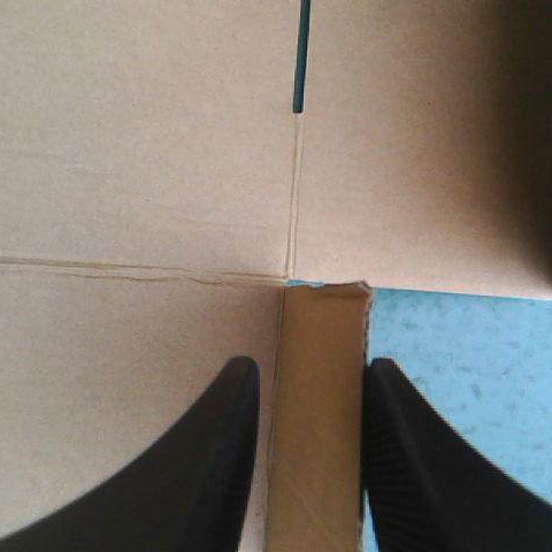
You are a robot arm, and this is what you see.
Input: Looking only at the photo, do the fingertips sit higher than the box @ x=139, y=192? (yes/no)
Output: No.
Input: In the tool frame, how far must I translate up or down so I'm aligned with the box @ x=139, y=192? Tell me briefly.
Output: It's 0.024 m up.
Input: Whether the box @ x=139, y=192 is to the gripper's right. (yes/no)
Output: no
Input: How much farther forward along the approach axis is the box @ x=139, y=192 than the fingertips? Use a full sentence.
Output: The approach-axis offset between the TCP and the box @ x=139, y=192 is 0.081 m.
